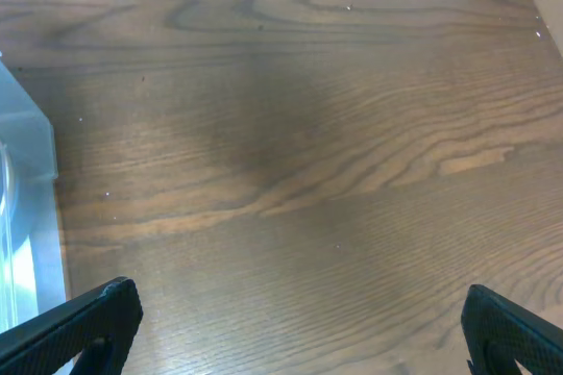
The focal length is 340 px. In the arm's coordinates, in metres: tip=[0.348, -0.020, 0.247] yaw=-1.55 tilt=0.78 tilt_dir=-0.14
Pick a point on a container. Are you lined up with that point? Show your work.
Container: pixel (5, 253)
Going straight down, the gripper lands at: (256, 305)
Offset right in the picture ≈ -0.156 m
Offset up in the picture ≈ 0.028 m
Picture right, in the arm's axes = (cos(yaw), sin(yaw)) = (cos(-1.55), sin(-1.55)) = (0.021, -1.000)
Picture up, in the arm's axes = (-sin(yaw), cos(yaw)) = (1.000, 0.021)
Move = offset right · picture right + offset up · picture up = -0.156 · (0.021, -1.000) + 0.028 · (1.000, 0.021) = (0.025, 0.157) m
New position = tip + move = (0.348, -0.020) + (0.025, 0.157) = (0.373, 0.137) m
Length of the move = √(0.025² + 0.157²) = 0.159 m
Lined up (within 0.02 m)? 0.159 ≥ 0.02, so no
